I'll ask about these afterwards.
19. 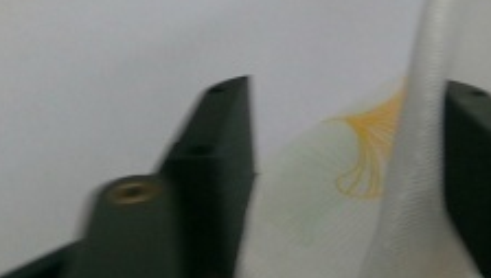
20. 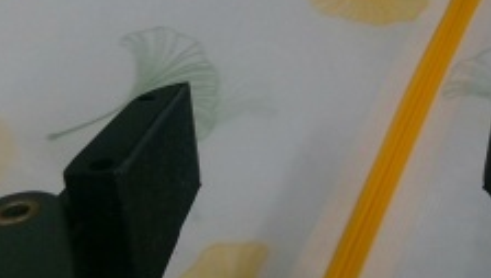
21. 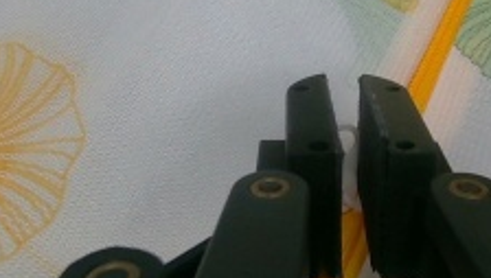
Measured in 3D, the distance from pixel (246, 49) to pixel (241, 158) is 0.027m.
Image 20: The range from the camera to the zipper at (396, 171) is 0.156m.
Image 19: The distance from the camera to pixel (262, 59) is 0.182m.
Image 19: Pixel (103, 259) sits 0.067m from the camera.
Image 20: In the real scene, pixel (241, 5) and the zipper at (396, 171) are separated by 0.094m, point to point.
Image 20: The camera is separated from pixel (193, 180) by 0.103m.
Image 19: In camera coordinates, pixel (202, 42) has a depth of 0.186m.
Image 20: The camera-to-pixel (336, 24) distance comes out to 0.188m.
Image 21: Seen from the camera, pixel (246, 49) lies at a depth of 0.118m.
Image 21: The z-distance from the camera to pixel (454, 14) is 0.119m.
